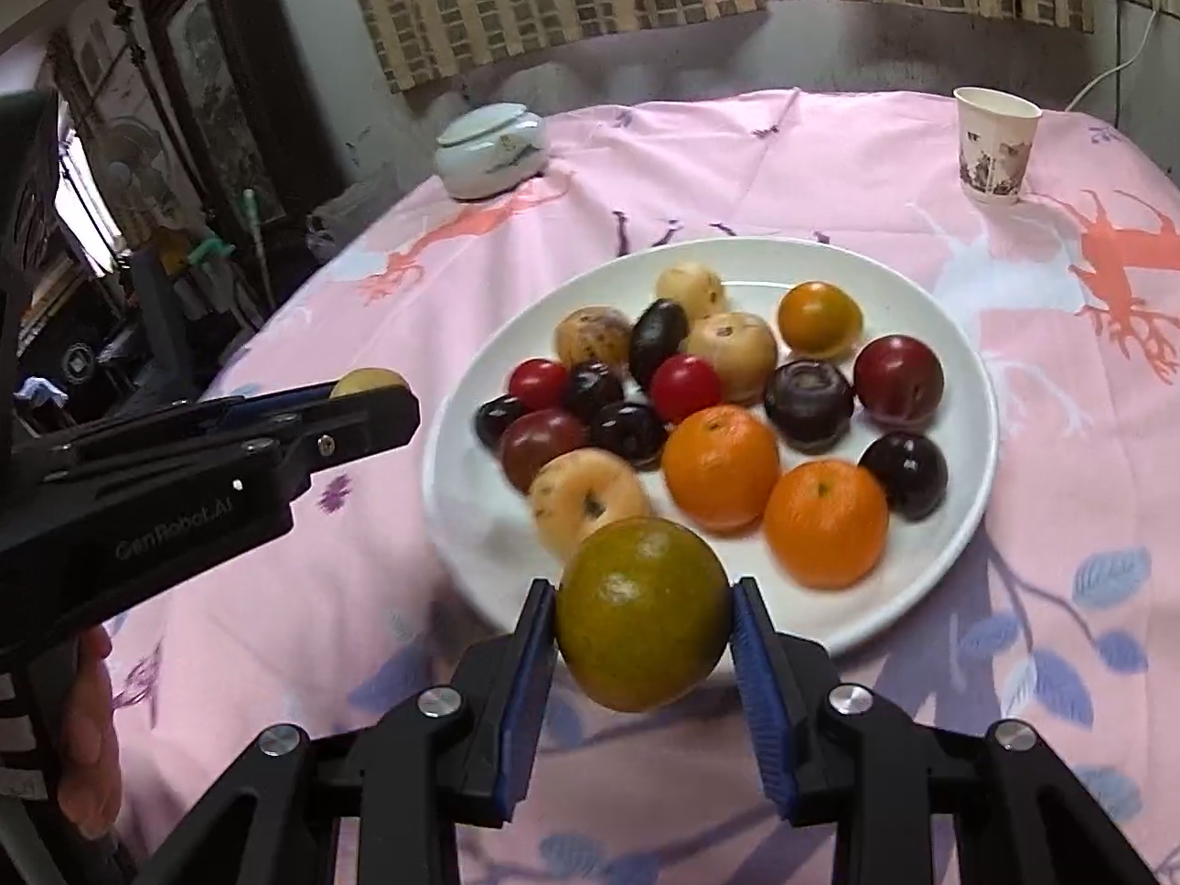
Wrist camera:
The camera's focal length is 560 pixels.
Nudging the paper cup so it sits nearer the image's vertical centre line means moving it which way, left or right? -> Left.
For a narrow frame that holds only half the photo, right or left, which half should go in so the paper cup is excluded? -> Left.
